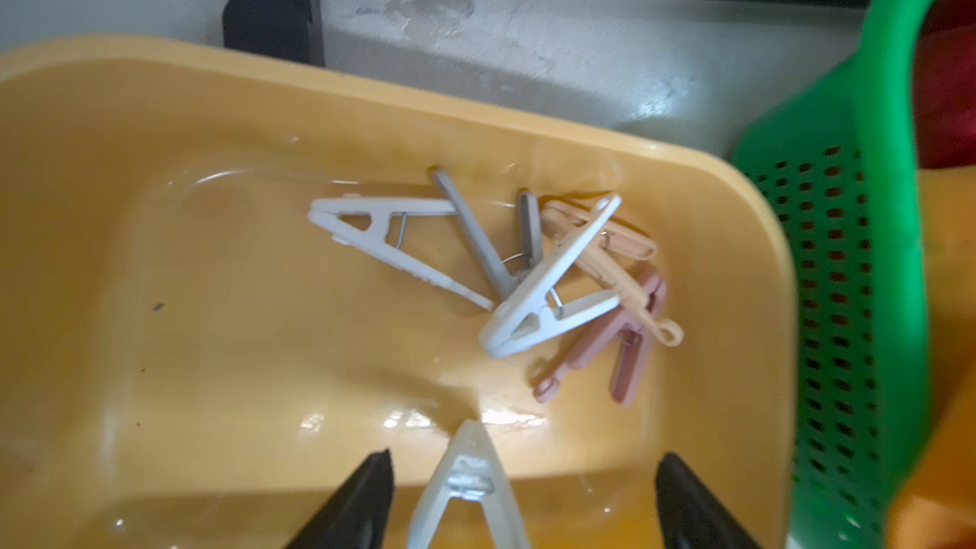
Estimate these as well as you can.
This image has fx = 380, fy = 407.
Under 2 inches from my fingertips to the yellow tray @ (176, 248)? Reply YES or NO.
NO.
